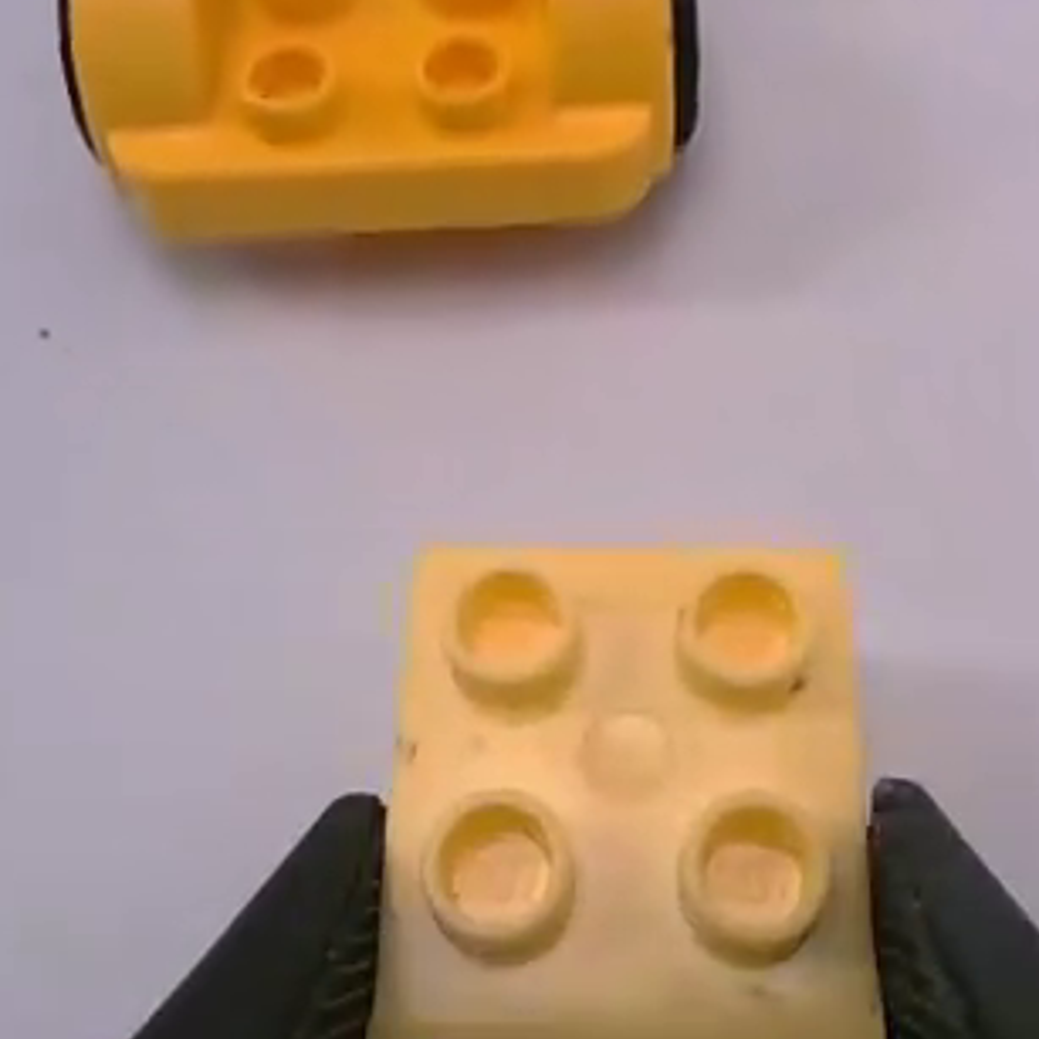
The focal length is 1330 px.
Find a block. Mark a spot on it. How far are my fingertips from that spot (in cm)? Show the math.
Where the fingertips would meet: at (622, 868), depth: about 9.5 cm
Block: at (627, 983), depth: about 8.1 cm
Ahead = object depth - fingertip depth = 8.1 - 9.5 = -1.4 cm
Right of the fingertips: about 0.0 cm
Down from the fingertips: about 0.2 cm
Total distance = sqrt(ahead^2 + right^2 + down^2) = sqrt((-1.4)^2 + 0.0^2 + 0.2^2) = 1.4 cm
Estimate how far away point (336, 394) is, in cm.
13.0
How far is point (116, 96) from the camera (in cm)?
12.1
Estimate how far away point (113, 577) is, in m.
0.120
